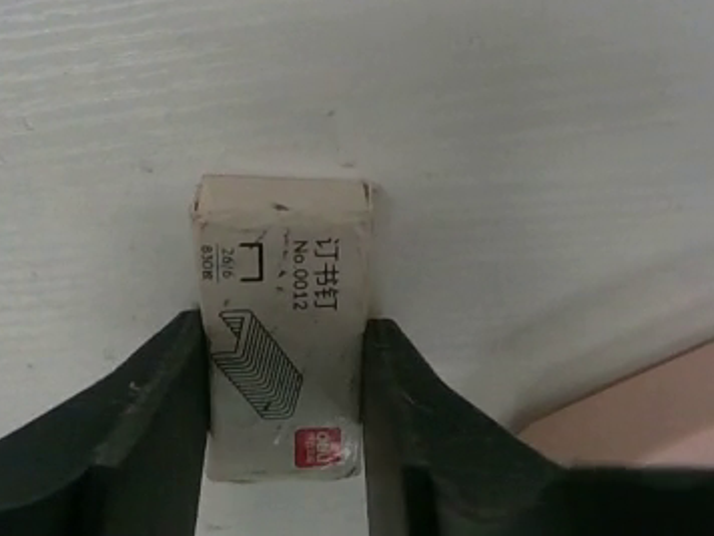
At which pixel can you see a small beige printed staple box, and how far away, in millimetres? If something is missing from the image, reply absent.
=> (279, 249), 127 mm
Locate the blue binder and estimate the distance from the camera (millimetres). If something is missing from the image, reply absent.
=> absent
